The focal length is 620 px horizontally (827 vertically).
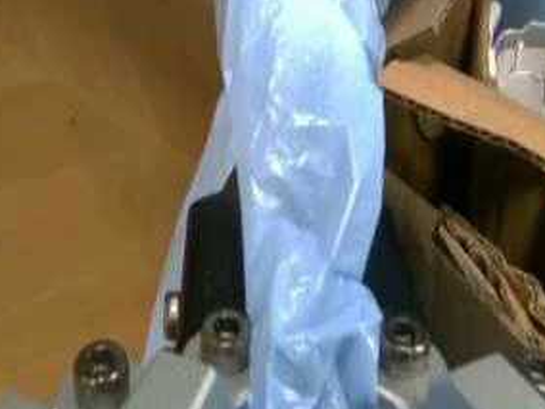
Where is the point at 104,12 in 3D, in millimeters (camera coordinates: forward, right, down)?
(1098, -302, -260)

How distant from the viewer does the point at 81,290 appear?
34.83 inches

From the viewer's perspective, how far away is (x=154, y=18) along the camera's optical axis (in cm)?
114.6

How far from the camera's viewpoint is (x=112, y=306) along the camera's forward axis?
2.941 feet

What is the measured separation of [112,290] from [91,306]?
0.120 ft

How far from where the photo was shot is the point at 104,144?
0.993 metres

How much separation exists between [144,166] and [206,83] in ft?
0.631

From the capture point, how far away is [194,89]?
1.124 metres

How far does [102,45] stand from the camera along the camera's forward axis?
3.504ft

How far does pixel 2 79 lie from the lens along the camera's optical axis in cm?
95.2

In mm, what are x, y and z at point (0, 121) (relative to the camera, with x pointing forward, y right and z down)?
(925, -415, -95)

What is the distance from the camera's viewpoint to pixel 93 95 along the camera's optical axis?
1.020m
